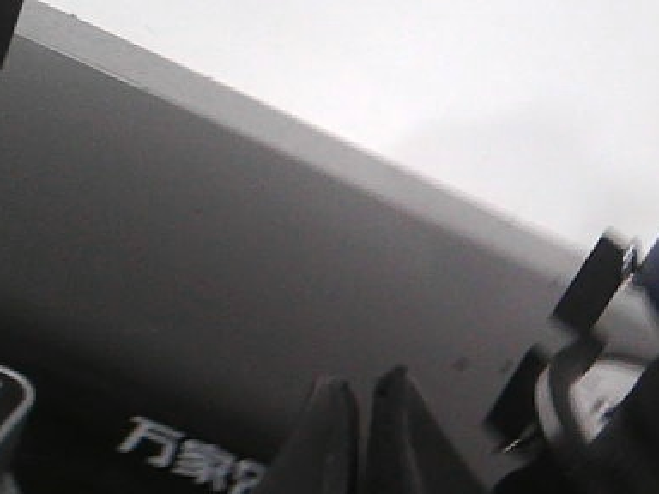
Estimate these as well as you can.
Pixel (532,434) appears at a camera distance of 13 inches.
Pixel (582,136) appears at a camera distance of 22 inches.
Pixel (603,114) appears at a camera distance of 22 inches.
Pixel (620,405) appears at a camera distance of 14 inches.
